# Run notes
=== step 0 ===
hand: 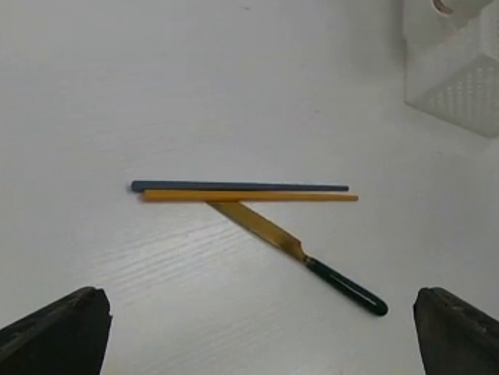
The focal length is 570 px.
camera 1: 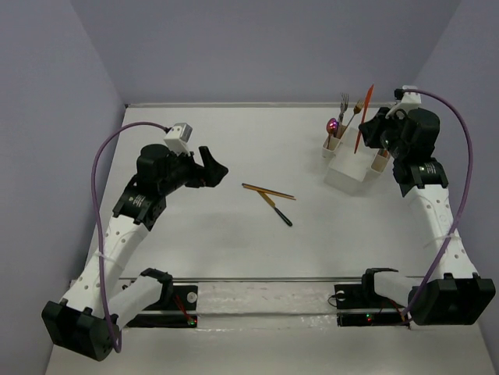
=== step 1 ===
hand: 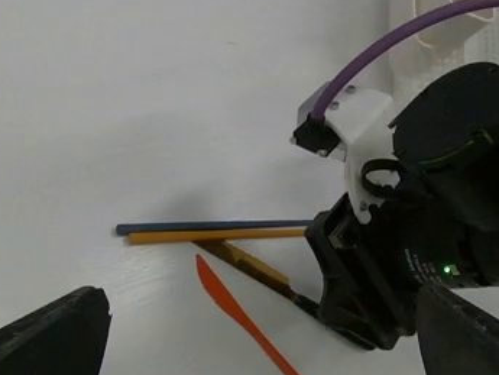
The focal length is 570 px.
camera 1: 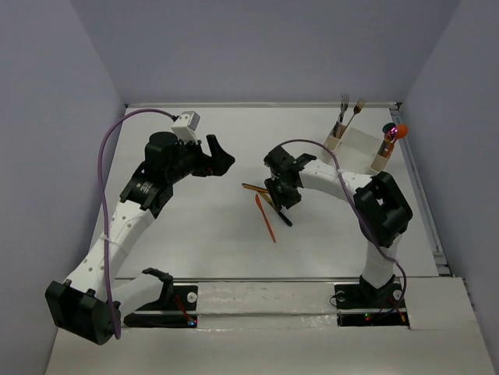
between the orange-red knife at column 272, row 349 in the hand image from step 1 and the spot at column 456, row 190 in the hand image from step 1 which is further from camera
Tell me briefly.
Probably the orange-red knife at column 272, row 349 in the hand image from step 1.

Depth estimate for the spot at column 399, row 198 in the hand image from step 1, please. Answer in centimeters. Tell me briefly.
I'd estimate 32.0 centimeters.

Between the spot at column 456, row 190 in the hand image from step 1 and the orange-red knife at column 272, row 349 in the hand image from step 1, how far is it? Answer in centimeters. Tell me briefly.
Looks like 22.7 centimeters.

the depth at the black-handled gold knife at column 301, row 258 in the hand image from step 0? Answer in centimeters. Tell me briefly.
About 44.7 centimeters from the camera.

